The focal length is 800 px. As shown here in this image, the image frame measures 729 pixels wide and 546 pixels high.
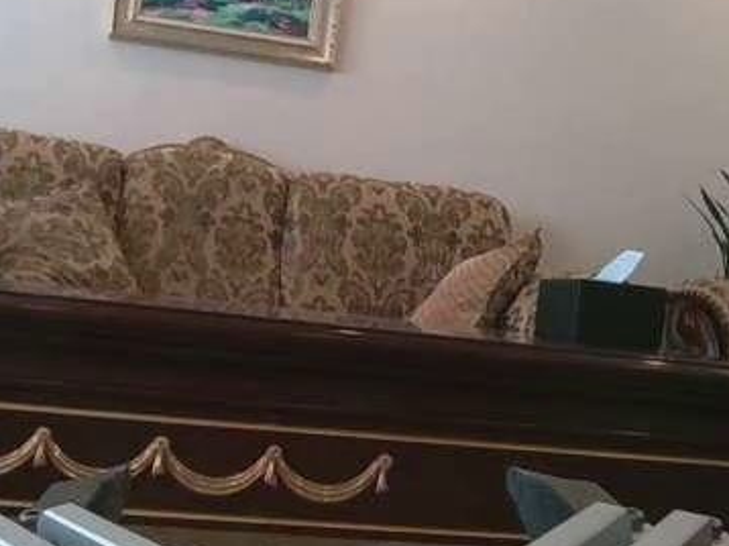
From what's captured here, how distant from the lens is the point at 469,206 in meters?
2.75

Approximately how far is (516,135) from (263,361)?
2.55 m

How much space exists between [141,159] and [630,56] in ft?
6.39

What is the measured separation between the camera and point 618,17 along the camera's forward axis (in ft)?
10.65

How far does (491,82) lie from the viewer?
311.9 centimetres

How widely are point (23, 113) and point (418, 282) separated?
58.61 inches

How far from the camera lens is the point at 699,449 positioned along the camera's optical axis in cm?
87.6

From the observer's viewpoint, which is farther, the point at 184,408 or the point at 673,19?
the point at 673,19

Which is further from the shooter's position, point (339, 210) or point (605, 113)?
point (605, 113)

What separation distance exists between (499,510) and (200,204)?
189.9 cm

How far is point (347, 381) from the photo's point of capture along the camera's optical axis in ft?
2.56

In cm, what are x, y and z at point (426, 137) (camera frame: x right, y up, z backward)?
(22.6, 50.6, -305.3)

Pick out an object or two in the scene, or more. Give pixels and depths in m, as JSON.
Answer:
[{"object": "table", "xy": [253, 377], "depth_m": 0.759}]

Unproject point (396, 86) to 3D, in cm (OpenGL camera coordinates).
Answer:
(11.2, 69.4, -302.9)

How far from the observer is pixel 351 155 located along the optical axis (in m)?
2.98

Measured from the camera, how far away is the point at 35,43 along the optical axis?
8.912 feet

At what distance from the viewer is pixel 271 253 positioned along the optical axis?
2.59 m

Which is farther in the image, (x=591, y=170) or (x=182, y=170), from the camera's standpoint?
(x=591, y=170)
